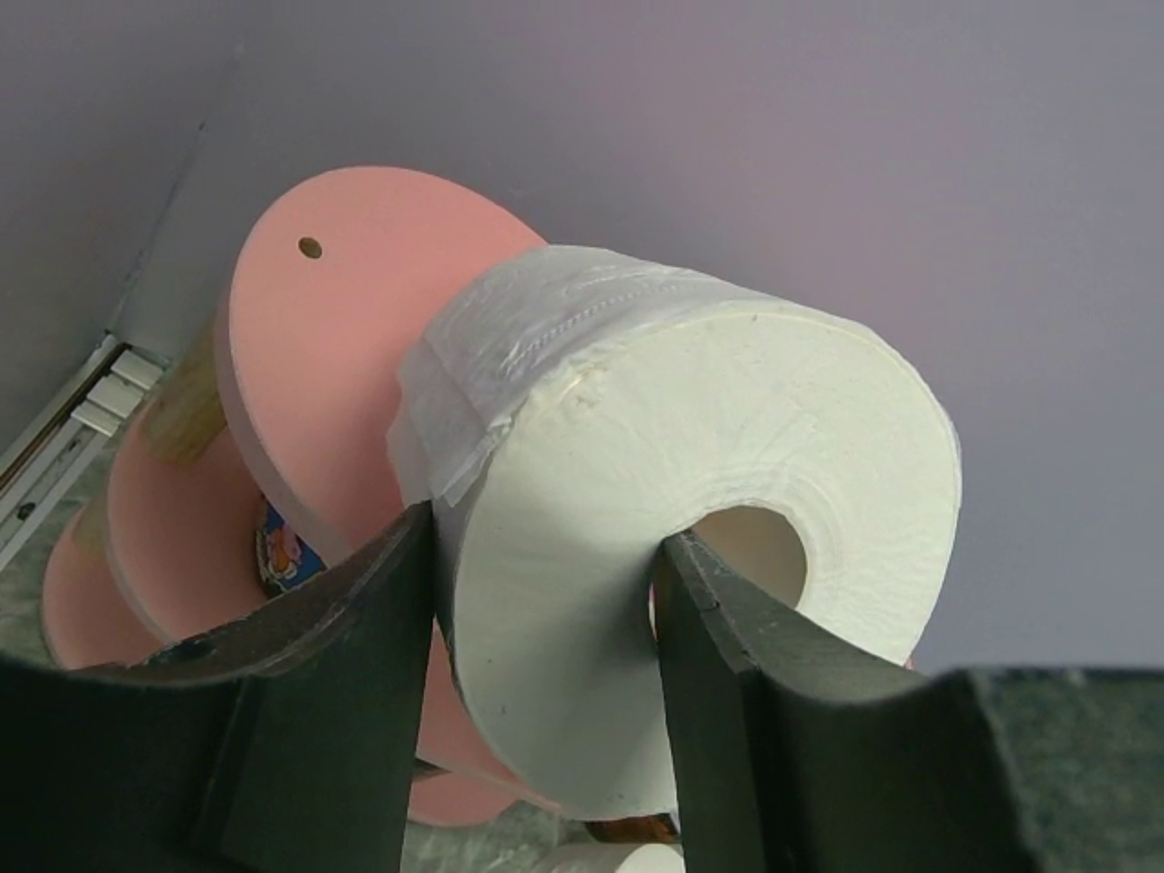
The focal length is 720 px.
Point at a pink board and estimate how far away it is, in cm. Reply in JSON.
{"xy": [179, 519], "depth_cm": 33.0}
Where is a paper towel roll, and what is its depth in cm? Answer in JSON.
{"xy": [604, 401], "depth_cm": 11.7}
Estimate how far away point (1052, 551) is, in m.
0.547
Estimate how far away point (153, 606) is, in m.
0.311
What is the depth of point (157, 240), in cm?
45.7
